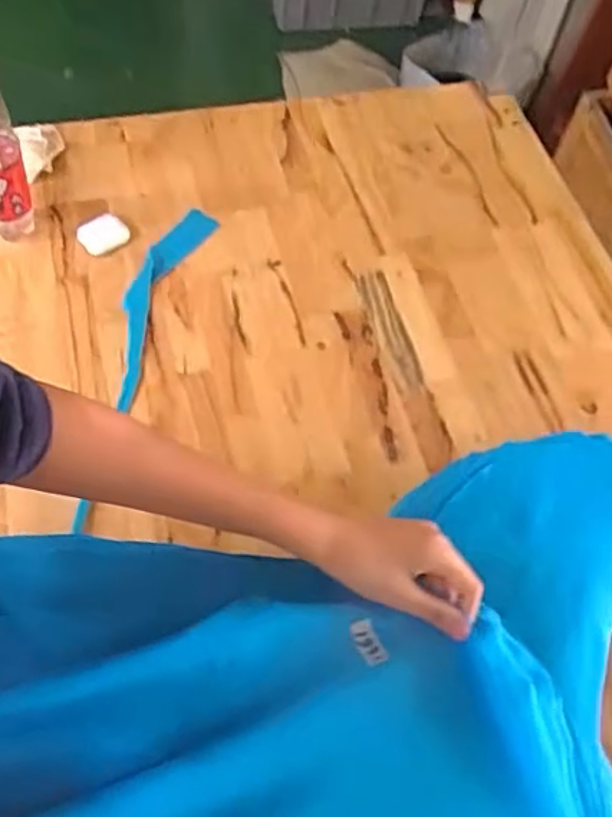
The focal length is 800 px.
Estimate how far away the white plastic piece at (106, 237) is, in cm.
91.1
